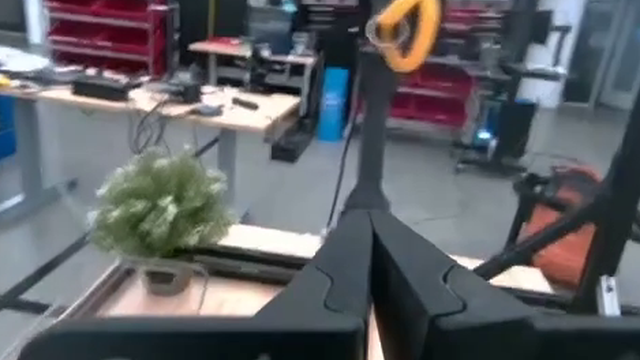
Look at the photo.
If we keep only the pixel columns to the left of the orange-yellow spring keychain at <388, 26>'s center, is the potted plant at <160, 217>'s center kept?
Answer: yes
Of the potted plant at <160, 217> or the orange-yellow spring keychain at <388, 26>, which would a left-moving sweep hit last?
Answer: the potted plant
